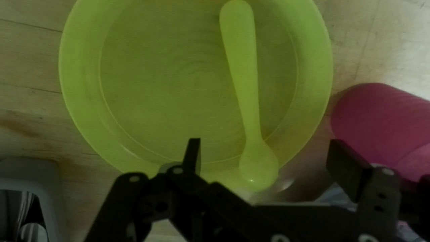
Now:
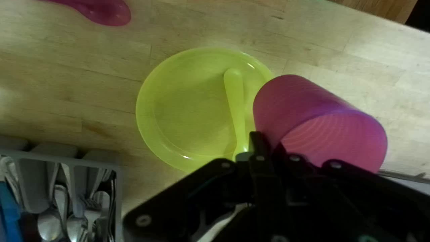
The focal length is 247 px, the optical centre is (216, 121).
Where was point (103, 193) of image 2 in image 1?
[38, 227]
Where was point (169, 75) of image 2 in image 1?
[120, 19]
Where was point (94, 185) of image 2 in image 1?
[18, 217]
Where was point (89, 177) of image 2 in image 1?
[11, 203]
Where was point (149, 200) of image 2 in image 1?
on the gripper
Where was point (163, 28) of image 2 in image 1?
out of view
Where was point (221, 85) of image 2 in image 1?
[215, 36]
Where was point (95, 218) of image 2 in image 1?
out of view
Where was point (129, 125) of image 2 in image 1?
[65, 116]
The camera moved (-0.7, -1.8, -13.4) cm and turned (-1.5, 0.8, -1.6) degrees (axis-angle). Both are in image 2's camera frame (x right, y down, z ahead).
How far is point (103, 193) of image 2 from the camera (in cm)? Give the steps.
Match in image 1: (38, 227)
Lens distortion: small
With the camera's turn undone = (38, 227) rotated by (1.5, -0.8, 1.6) degrees = (32, 215)
Shift in x = 32 - 103 = -71 px
Pixels from centre = 32 - 216 = -184 px
Depth = (focal length * move right - pixels from centre * move ahead) / shift = (247 * (-0.7) - (-184) * (-13.4)) / (-71) = (-172.9 - 2465.6) / (-71) = -2638.5 / (-71) = 37.2 cm
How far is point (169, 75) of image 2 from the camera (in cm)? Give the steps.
Match in image 1: (120, 19)
Lens distortion: small
With the camera's turn undone = (120, 19) rotated by (1.5, -0.8, 1.6) degrees = (118, 8)
Shift in y = 8 - 75 = -67 px
Pixels from centre = 8 - 121 = -113 px
Depth = (focal length * move down - pixels from centre * move ahead) / shift = (247 * (-1.8) - (-113) * (-13.4)) / (-67) = (-444.6 - 1514.2) / (-67) = -1958.8 / (-67) = 29.2 cm
